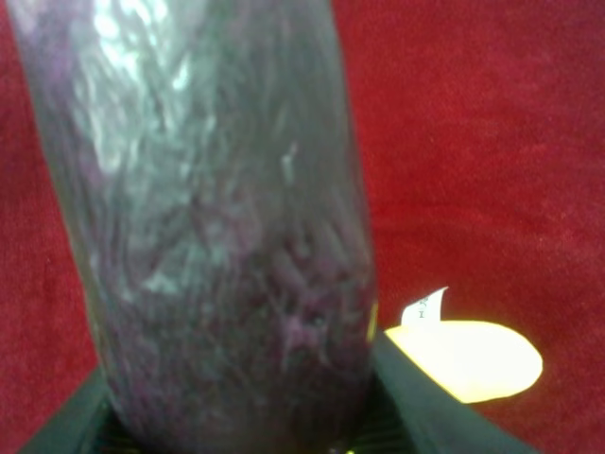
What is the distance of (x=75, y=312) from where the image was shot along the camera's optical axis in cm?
36.2

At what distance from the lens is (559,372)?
302 millimetres

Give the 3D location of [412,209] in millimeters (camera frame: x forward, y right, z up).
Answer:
(358, 64, 18)

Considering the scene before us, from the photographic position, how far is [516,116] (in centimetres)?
37.8

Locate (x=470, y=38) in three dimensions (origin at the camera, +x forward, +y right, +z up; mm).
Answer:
(413, 114, 142)

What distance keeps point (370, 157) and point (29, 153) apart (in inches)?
9.78

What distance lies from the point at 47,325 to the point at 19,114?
0.596ft

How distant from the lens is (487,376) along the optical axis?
287mm

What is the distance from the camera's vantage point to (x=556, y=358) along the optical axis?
0.305 m

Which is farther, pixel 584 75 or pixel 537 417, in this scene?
pixel 584 75

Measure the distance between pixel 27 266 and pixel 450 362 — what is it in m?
0.274

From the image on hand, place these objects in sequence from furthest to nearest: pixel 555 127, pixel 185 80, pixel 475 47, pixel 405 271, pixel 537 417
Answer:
pixel 475 47 > pixel 555 127 > pixel 405 271 > pixel 537 417 > pixel 185 80

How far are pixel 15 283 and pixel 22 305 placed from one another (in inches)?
0.68

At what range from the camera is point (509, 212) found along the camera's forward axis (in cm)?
34.8

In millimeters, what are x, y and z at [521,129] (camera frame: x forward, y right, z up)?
(373, 136, 70)

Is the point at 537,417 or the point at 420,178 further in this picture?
the point at 420,178

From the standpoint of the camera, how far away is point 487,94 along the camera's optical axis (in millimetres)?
389

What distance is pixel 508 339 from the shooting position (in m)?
0.286

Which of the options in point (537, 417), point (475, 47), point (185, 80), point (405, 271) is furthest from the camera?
point (475, 47)

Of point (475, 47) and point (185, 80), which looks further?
point (475, 47)

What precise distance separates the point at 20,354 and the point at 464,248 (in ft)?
0.898

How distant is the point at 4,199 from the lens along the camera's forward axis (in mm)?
410

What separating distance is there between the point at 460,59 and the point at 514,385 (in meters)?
0.230
